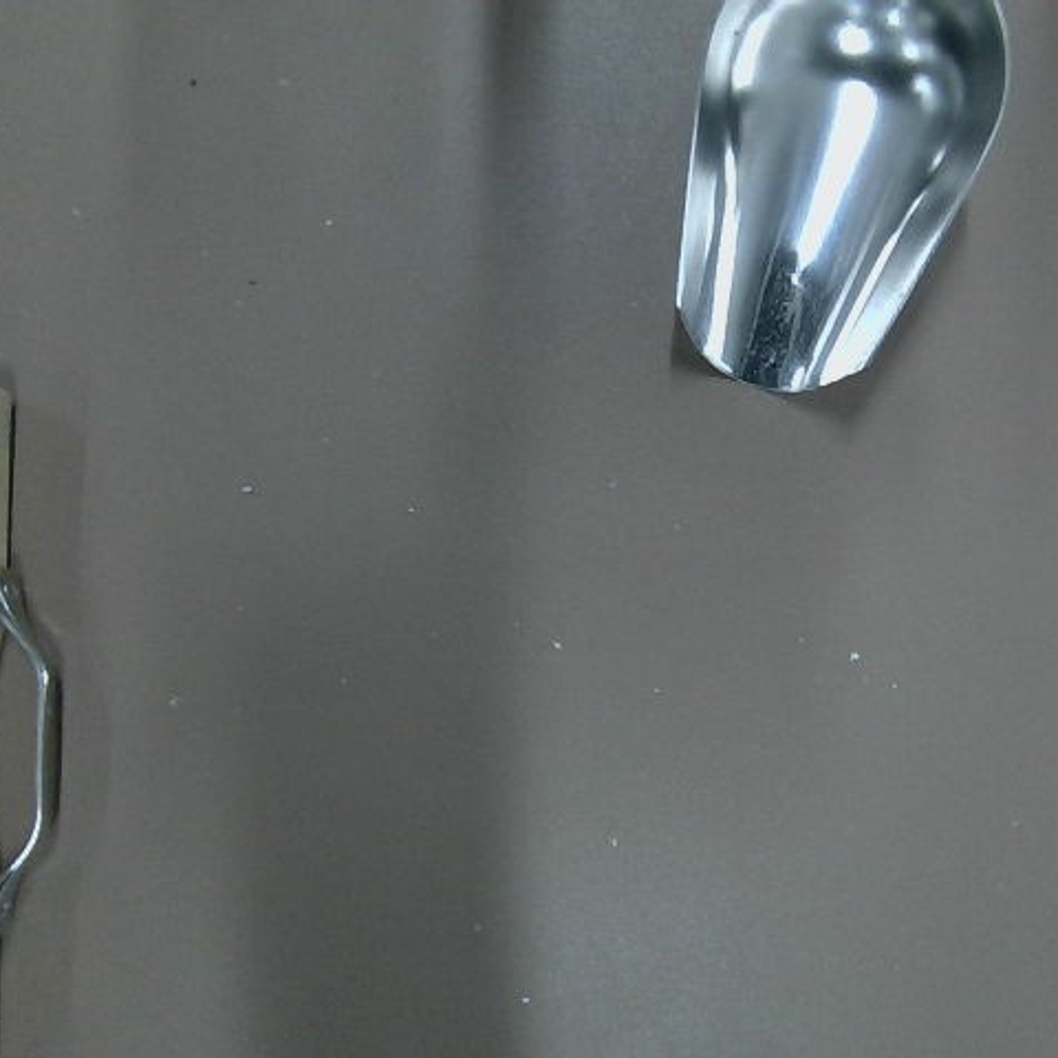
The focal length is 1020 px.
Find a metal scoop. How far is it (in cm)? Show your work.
Location: (832, 186)
Edges: (689, 170), (962, 206)
Span in the image = sqrt((962 - 689)**2 + (206 - 170)**2) = 275 px
Physical span ~ 9.2 cm
Depth = focal length * physical span / span in the image = 1020 * 9.2 / 275 = 34.1 cm
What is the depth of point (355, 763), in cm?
34.7
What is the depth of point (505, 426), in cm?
35.6
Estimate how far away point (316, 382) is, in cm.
35.3
